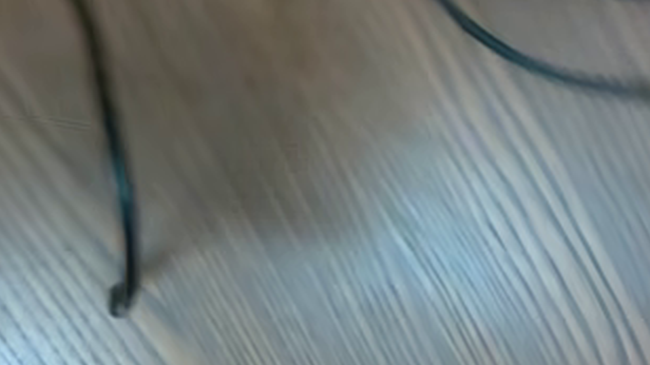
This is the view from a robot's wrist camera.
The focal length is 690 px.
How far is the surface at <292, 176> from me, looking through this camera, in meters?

About 0.272m.

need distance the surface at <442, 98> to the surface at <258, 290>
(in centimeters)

Close to 10.4cm.

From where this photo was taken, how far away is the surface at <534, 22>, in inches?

10.7in.

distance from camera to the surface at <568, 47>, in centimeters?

Estimated at 27.4cm.

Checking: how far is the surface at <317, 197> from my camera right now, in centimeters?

It's roughly 27.4cm from the lens.

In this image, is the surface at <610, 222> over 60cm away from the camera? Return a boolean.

false

